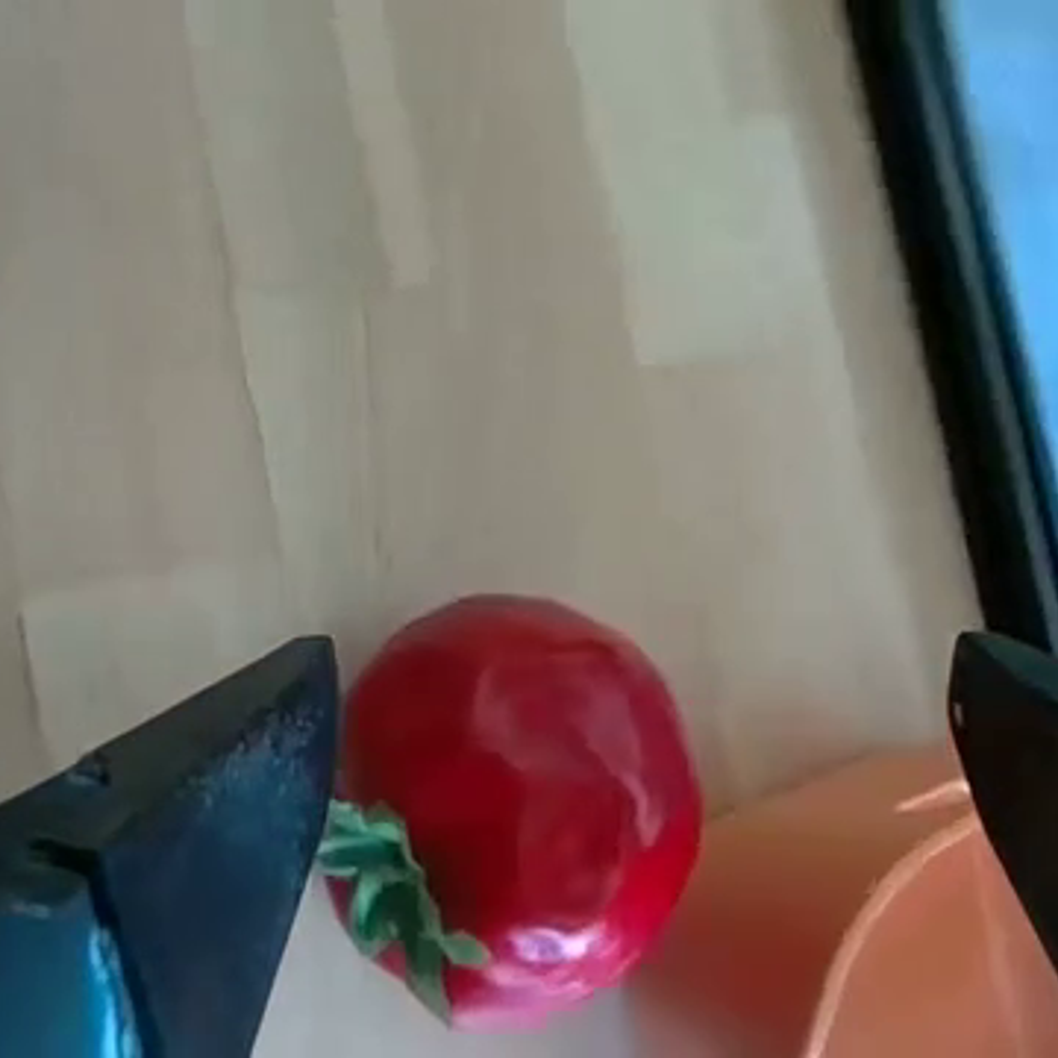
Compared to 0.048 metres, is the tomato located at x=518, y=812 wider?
Yes.
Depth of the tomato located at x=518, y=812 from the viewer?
13.9 centimetres.
